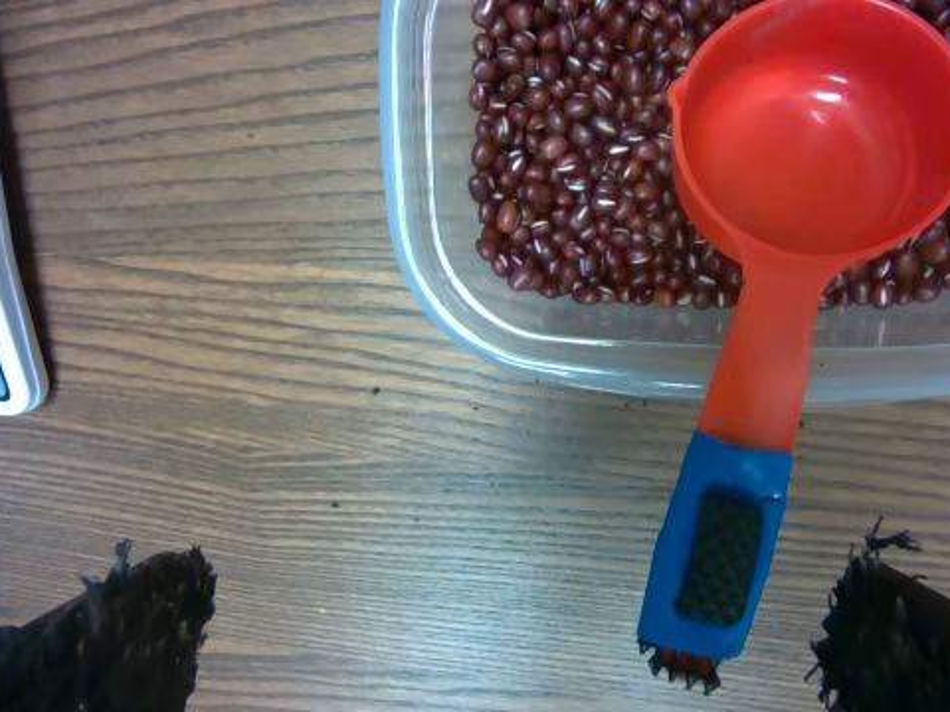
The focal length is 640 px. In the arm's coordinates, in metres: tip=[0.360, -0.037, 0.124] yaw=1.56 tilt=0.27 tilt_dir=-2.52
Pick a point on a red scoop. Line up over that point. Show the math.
Red scoop: pixel (830, 139)
Going straight down, the gripper lands at: (592, 376)
Gap right in the image ≈ 0.060 m
Gap up in the image ≈ 0.073 m
Image right, in the arm's axes = (cos(yaw), sin(yaw)) = (cos(1.56), sin(1.56)) = (0.011, 1.000)
Image up, in the arm's axes = (-sin(yaw), cos(yaw)) = (-1.000, 0.011)
Move = gap right × image right + gap up × image up = 0.060 × (0.011, 1.000) + 0.073 × (-1.000, 0.011) = (-0.072, 0.061) m
Goal = tip + move = (0.360, -0.037) + (-0.072, 0.061) = (0.288, 0.024) m
Length of the move = √((-0.072)² + 0.061²) = 0.094 m
Lined up before moving (within 0.02 m)? 0.094 ≥ 0.02, so no
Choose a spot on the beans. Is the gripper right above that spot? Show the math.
Beans: pixel (553, 159)
Going straight down, the gripper lands at: (592, 376)
Gap right in the image ≈ -0.010 m
Gap up in the image ≈ 0.069 m
Image right, in the arm's axes = (cos(yaw), sin(yaw)) = (cos(1.56), sin(1.56)) = (0.011, 1.000)
Image up, in the arm's axes = (-sin(yaw), cos(yaw)) = (-1.000, 0.011)
Move = gap right × image right + gap up × image up = -0.010 × (0.011, 1.000) + 0.069 × (-1.000, 0.011) = (-0.069, -0.009) m
Goal = tip + move = (0.360, -0.037) + (-0.069, -0.009) = (0.291, -0.046) m
Length of the move = √((-0.069)² + (-0.009)²) = 0.070 m
Lined up (within 0.02 m)? 0.070 ≥ 0.02, so no
